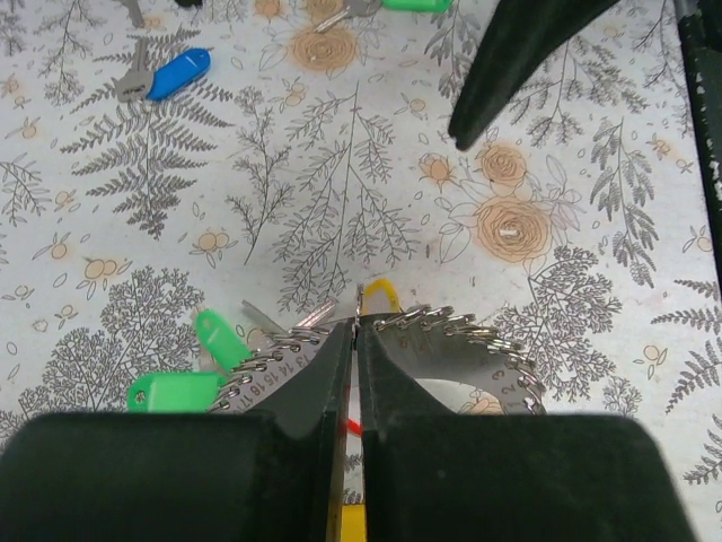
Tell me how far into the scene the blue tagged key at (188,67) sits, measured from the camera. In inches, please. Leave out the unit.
10.8
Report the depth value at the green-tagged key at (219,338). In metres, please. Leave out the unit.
0.208
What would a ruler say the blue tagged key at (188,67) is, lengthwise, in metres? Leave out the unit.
0.043
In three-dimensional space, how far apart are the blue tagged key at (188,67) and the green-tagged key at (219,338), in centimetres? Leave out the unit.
17.9
